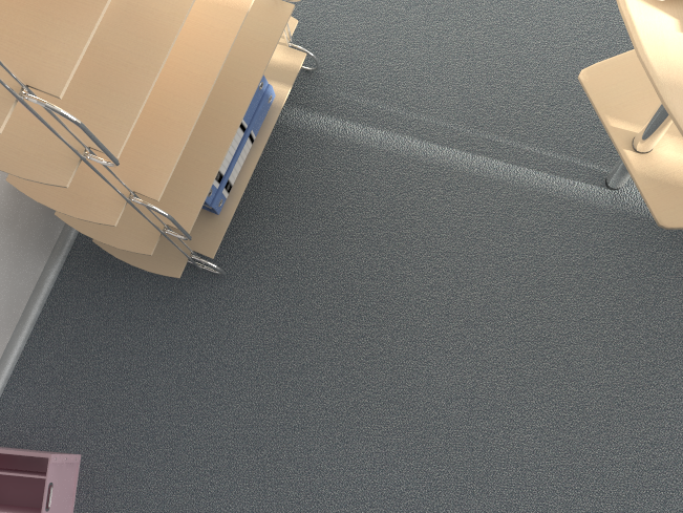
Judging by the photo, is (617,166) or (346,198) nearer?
(617,166)

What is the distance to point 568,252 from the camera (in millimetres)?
2232

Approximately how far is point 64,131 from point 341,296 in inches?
37.9

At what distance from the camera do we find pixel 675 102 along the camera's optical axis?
153cm

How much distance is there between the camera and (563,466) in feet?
6.99

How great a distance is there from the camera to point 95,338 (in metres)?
2.26

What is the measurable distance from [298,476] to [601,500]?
68 centimetres

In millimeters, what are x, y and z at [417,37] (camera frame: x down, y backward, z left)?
(-558, -2373, -192)

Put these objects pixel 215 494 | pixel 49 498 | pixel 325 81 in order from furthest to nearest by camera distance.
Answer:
pixel 325 81 → pixel 215 494 → pixel 49 498

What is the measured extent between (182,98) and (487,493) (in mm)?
1119

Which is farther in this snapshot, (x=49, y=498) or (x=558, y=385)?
(x=558, y=385)

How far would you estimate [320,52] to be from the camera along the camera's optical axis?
7.81ft

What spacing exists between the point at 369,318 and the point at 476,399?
12.1 inches

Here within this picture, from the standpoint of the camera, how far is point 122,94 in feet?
4.73

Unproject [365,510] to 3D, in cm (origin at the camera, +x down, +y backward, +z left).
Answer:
(58, -214, -5)

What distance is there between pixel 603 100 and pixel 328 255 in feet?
2.37

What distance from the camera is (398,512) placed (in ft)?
7.00

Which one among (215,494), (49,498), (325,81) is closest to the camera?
(49,498)

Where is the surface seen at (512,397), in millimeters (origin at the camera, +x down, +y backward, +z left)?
(322, -2171, -391)

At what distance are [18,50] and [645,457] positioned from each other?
5.27ft

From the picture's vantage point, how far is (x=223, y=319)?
7.39 ft

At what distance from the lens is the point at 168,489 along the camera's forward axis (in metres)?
2.17
